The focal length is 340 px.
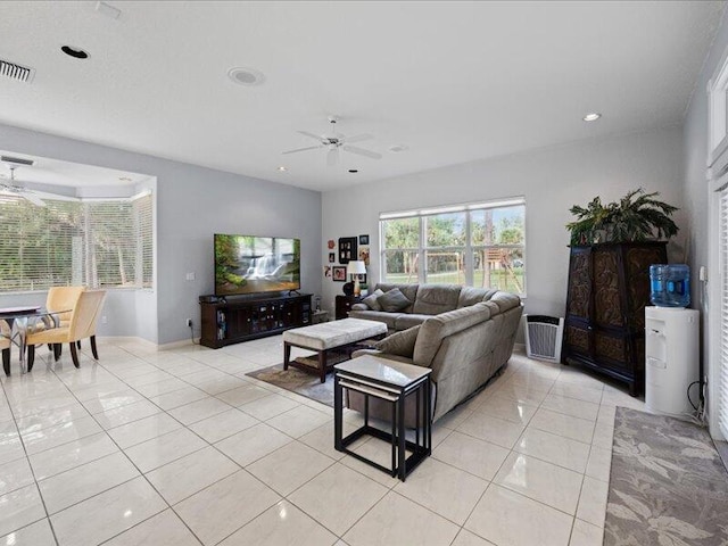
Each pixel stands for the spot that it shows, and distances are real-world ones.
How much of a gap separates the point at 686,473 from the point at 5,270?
26.9 feet

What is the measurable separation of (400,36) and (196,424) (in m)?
3.36

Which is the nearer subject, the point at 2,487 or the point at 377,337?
the point at 2,487

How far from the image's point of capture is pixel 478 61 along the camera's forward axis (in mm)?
2645

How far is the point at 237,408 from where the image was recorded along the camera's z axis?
3.11 m

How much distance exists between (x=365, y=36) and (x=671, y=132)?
3856mm

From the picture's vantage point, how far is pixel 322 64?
8.75 feet

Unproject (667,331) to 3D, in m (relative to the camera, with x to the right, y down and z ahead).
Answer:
(2.61, 0.50, 2.92)

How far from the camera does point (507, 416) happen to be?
9.64 feet

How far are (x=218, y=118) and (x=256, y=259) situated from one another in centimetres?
274

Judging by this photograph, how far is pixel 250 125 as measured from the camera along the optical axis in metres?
3.85

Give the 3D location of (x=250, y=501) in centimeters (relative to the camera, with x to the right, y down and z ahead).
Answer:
(-64, 129, 192)

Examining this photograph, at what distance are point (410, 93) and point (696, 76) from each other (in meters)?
2.42

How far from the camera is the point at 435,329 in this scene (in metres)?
2.46

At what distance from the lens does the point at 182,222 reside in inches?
209

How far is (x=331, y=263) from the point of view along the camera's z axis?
24.1 feet

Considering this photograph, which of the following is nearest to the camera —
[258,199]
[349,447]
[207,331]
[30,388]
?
[349,447]

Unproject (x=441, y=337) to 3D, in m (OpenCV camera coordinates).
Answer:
(0.57, 0.47, 2.47)

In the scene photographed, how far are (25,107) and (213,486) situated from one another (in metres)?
4.02

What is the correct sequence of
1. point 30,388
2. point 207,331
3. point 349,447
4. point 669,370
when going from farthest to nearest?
1. point 207,331
2. point 30,388
3. point 669,370
4. point 349,447

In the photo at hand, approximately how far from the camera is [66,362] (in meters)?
4.56

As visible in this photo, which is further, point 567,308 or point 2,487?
point 567,308

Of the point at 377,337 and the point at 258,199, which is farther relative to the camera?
the point at 258,199
